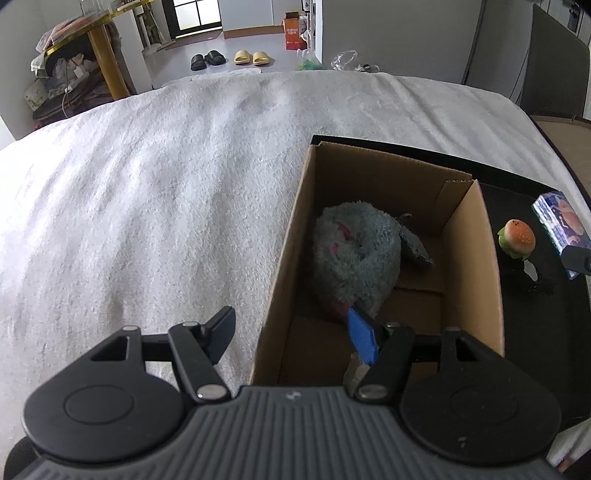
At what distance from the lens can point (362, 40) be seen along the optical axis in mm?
1059

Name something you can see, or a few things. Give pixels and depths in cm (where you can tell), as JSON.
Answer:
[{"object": "small white scrap", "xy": [532, 270]}, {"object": "white fuzzy bed cover", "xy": [166, 207], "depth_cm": 31.1}, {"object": "grey plush", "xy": [355, 259], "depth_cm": 18.3}, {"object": "cardboard box", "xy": [477, 259], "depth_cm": 17.3}]

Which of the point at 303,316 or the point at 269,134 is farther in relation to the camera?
the point at 269,134

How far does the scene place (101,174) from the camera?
14.63 inches

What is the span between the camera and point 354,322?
0.122 m

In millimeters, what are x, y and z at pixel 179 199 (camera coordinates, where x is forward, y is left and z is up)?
(316, 139, 56)

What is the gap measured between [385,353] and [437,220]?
202mm

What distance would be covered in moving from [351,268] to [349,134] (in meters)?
0.271

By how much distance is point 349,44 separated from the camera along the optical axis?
108.6cm

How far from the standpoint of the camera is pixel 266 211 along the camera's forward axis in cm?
29.7

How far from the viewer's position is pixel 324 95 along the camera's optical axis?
44.3cm

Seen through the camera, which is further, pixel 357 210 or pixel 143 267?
pixel 143 267

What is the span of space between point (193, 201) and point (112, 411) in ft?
0.959

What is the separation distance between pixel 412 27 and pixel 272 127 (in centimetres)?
126.8

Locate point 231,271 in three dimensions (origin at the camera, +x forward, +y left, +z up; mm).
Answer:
(258, 58, -25)

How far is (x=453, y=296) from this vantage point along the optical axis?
204 mm

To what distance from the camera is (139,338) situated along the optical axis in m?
0.081

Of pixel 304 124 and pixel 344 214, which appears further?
pixel 304 124
